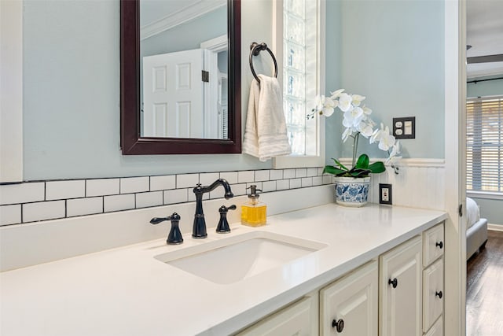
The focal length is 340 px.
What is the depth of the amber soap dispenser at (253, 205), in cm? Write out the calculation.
Opposite edges: (254, 184), (253, 226)
True span ≈ 16.1 cm
Span in the image = √((254 - 253)² + (226 - 184)²) = 42 px
Depth = focal length × true span / span in the image = 340 × 16.1 / 42 = 130.3 cm
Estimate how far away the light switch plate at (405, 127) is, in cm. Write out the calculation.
Opposite edges: (392, 127), (415, 127)
True span ≈ 12.2 cm
Span in the image = 415 - 392 = 23 px
Depth = focal length × true span / span in the image = 340 × 12.2 / 23 = 180.3 cm
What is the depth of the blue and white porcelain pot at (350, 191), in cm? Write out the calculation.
Opposite edges: (334, 191), (368, 191)
True span ≈ 17.7 cm
Span in the image = 368 - 334 = 34 px
Depth = focal length × true span / span in the image = 340 × 17.7 / 34 = 177.0 cm
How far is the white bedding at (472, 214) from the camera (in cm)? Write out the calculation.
Opposite edges: (468, 197), (468, 228)
True span ≈ 35.1 cm
Span in the image = 228 - 197 = 31 px
Depth = focal length × true span / span in the image = 340 × 35.1 / 31 = 385.0 cm
